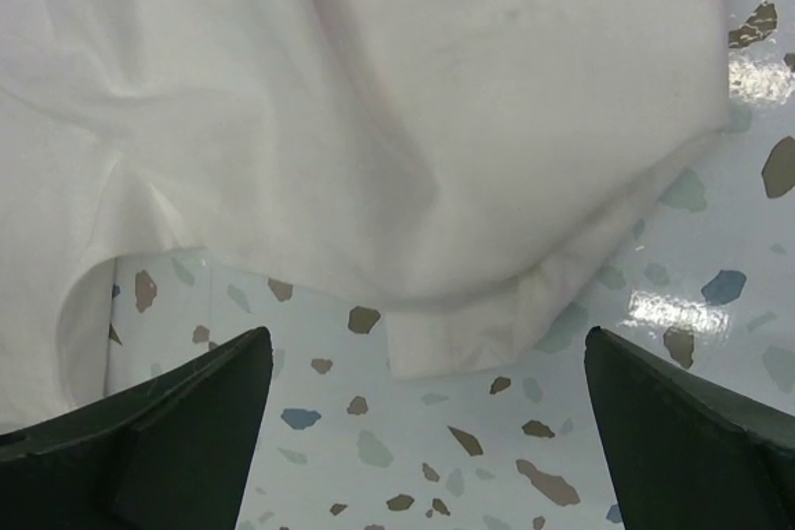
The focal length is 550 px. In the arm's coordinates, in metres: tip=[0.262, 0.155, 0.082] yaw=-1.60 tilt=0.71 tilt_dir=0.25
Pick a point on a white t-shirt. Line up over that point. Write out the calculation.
White t-shirt: pixel (463, 331)
Where the gripper would land: (469, 288)
Offset right in the picture ≈ -0.002 m
Offset up in the picture ≈ -0.019 m
Picture right, in the arm's axes = (cos(yaw), sin(yaw)) = (cos(-1.60), sin(-1.60)) = (-0.029, -1.000)
Picture up, in the arm's axes = (-sin(yaw), cos(yaw)) = (1.000, -0.029)
Move = offset right × picture right + offset up × picture up = -0.002 × (-0.029, -1.000) + (-0.019) × (1.000, -0.029) = (-0.019, 0.003) m
Target = tip + move = (0.262, 0.155) + (-0.019, 0.003) = (0.243, 0.158) m
Length of the move = √((-0.019)² + 0.003²) = 0.019 m
Lined up to begin with (within 0.02 m)? 0.019 < 0.02, so yes
